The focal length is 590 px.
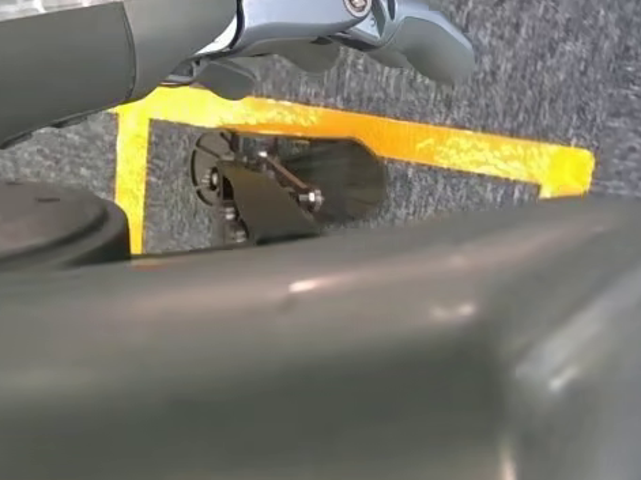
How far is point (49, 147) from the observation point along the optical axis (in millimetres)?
643

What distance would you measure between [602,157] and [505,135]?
0.086 metres

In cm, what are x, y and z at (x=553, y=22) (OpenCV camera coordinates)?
(19.9, -18.7, 49.4)

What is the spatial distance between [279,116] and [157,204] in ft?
0.570

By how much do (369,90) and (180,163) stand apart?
0.704 ft

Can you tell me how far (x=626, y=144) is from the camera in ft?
1.681

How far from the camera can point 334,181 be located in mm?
572

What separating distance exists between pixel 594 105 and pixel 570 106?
0.019m

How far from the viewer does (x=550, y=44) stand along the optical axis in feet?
1.642

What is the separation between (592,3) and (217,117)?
0.358m

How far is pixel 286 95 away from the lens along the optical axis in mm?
565

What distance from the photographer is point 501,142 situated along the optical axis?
53.5 cm

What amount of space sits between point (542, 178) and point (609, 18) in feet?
0.479

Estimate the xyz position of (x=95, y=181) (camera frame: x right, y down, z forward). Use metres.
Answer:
(-0.250, -0.065, 0.646)

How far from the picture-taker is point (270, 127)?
0.579 metres

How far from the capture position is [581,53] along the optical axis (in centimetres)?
49.8

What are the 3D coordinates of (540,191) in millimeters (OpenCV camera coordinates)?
(203, -46, 541)

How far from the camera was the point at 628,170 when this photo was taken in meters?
0.519
